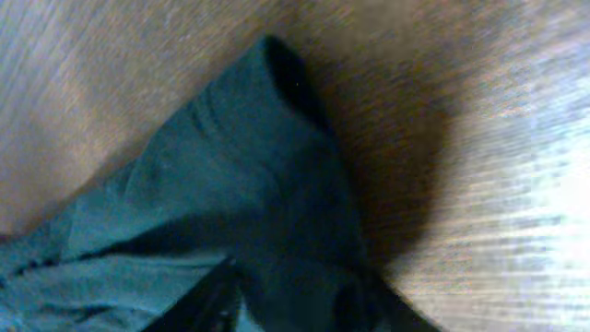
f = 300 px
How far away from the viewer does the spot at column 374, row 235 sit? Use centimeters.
8.7 cm

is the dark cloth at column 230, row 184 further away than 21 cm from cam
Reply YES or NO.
NO

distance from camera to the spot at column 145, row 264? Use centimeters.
14.1 cm

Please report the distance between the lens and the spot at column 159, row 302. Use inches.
5.7 in

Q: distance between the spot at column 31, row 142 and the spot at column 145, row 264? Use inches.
3.9 in

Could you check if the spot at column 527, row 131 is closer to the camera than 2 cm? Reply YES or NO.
NO

